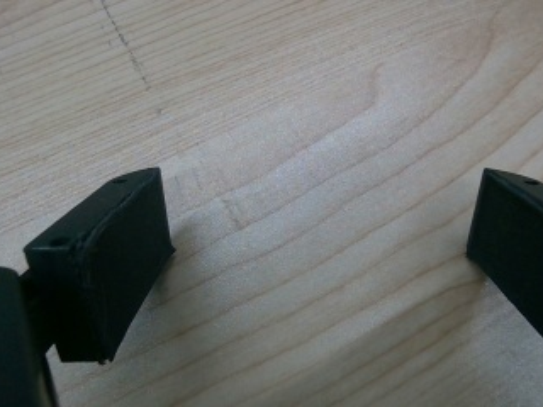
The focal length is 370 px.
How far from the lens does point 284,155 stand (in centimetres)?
11.6

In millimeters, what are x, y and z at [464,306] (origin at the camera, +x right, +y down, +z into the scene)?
(52, 28, 95)

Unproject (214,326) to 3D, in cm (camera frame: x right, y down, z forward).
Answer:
(-1.5, 3.2, 9.8)

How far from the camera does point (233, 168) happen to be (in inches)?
4.54

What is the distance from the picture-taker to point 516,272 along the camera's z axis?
2.92 inches

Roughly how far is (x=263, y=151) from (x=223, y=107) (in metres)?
0.02

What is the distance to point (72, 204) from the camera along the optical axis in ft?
0.37

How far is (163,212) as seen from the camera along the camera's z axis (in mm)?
92

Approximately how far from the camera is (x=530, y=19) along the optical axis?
0.434 ft

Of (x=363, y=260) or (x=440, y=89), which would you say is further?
(x=440, y=89)

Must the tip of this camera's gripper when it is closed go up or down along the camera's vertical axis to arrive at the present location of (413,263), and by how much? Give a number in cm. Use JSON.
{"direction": "down", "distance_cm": 2.1}

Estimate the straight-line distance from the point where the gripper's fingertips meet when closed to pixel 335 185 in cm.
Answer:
0.8

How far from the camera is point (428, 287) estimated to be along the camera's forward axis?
0.10 meters

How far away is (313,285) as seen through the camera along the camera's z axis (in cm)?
10.0

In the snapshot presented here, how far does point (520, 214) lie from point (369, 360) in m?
0.05

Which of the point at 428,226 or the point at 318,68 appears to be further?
the point at 318,68

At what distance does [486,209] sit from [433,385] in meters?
0.05

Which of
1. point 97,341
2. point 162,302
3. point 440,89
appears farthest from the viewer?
point 440,89

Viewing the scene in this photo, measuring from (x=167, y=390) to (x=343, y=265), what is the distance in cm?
5.5

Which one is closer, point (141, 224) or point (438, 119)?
point (141, 224)

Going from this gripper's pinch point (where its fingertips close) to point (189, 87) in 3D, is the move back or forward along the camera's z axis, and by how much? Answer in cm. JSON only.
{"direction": "forward", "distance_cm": 2.1}

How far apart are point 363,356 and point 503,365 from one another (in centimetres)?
3.6

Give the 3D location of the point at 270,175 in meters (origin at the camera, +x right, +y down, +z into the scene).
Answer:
(0.000, -0.009, 0.114)

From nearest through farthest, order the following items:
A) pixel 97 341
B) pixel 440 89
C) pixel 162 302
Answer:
pixel 97 341 < pixel 162 302 < pixel 440 89

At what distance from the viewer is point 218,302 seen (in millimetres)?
100

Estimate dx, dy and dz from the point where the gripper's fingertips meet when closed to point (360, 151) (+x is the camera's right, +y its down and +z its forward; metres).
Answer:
(0.016, -0.012, 0.008)
